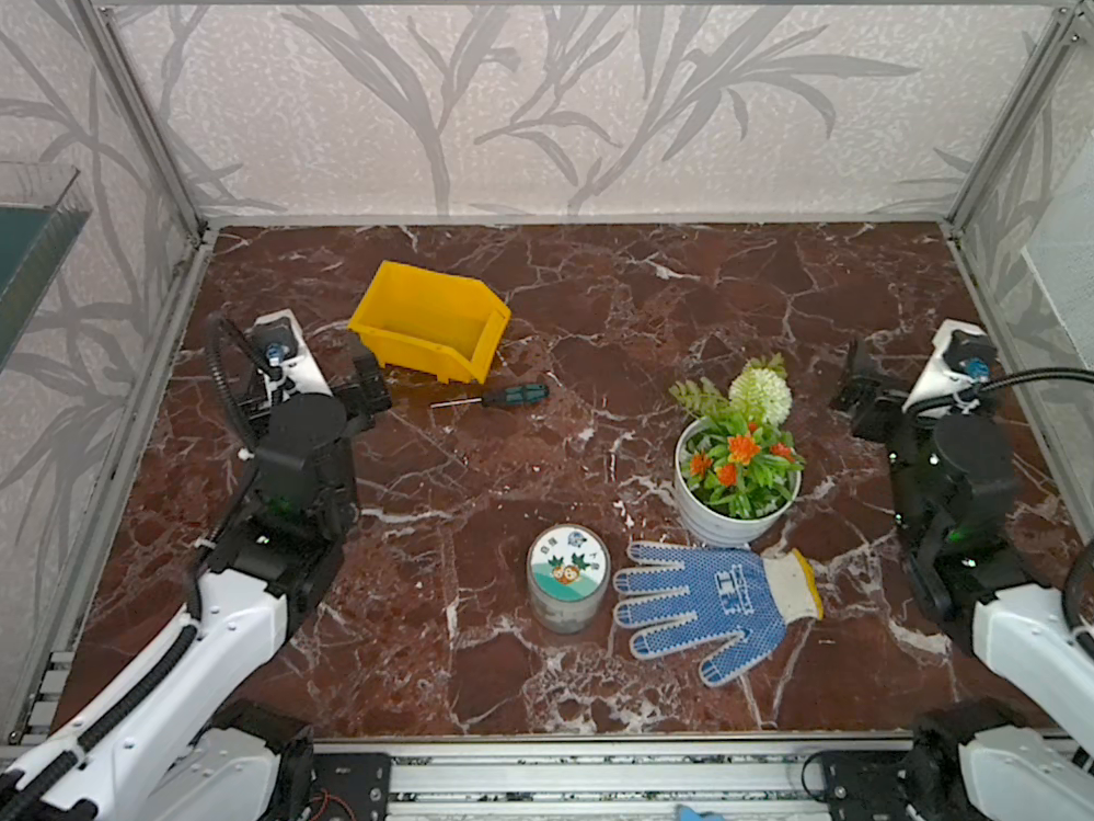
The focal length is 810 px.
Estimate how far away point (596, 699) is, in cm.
81.1
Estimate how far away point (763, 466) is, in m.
0.770
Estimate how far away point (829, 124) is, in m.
1.157
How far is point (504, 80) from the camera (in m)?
1.093
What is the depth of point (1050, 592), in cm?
59.4
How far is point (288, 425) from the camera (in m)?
0.607
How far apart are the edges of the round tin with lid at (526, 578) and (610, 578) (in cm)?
8.4
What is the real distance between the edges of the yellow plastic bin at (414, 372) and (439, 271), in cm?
14.1
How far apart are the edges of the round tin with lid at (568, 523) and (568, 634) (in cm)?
11.0
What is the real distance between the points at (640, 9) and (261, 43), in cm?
48.8
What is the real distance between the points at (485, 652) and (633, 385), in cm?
37.5
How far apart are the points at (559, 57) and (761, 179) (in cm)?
37.6
